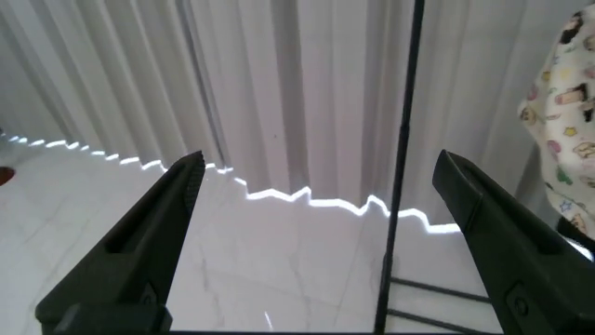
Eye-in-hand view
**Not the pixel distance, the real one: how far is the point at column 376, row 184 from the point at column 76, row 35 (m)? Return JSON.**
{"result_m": 1.73}

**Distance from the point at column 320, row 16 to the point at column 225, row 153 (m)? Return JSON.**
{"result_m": 0.95}

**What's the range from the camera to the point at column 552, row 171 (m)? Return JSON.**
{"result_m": 0.71}

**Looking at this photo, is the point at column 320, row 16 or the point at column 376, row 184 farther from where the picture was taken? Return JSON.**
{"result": "point at column 376, row 184"}

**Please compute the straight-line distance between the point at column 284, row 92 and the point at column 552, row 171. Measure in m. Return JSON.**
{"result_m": 0.95}

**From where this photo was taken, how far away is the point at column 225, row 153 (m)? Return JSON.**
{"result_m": 1.77}

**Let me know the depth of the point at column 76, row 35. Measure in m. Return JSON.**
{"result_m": 1.58}

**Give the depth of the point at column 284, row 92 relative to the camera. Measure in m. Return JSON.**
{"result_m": 1.32}

